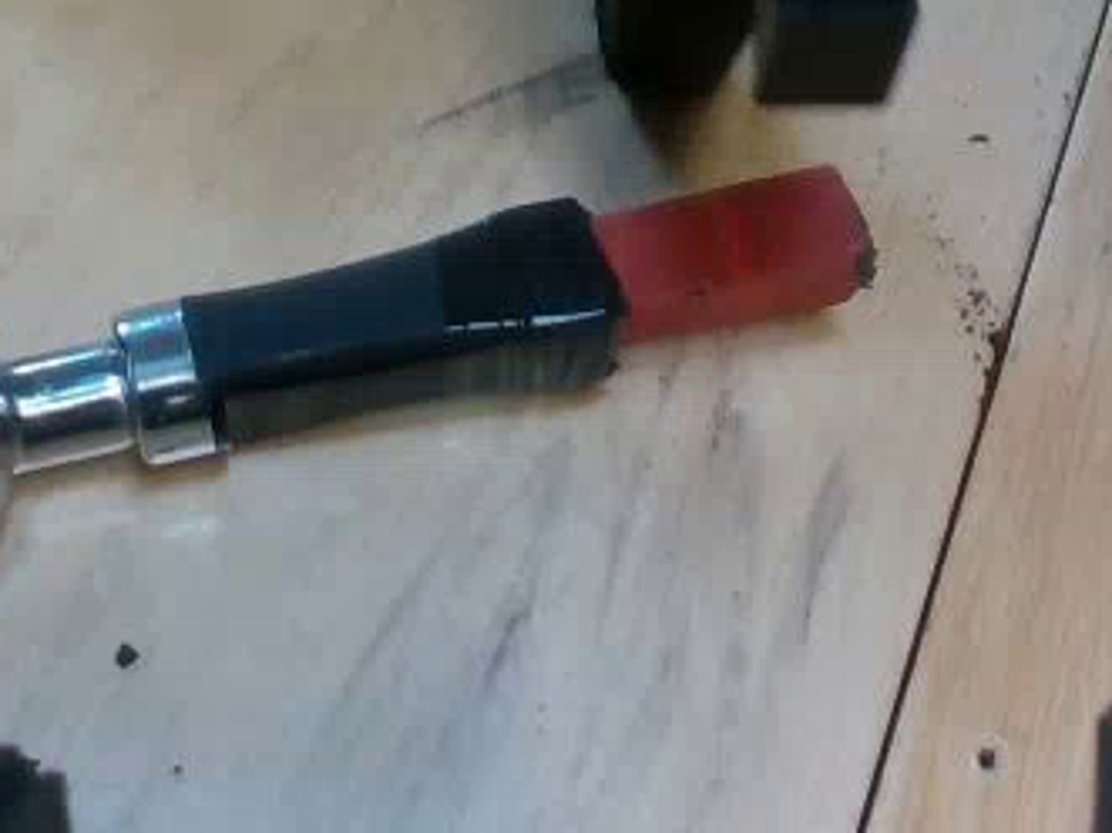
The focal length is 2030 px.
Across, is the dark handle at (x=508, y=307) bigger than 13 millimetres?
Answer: yes
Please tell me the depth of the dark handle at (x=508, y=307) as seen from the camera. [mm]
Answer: 337 millimetres
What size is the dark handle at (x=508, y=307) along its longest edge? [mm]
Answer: 70 millimetres
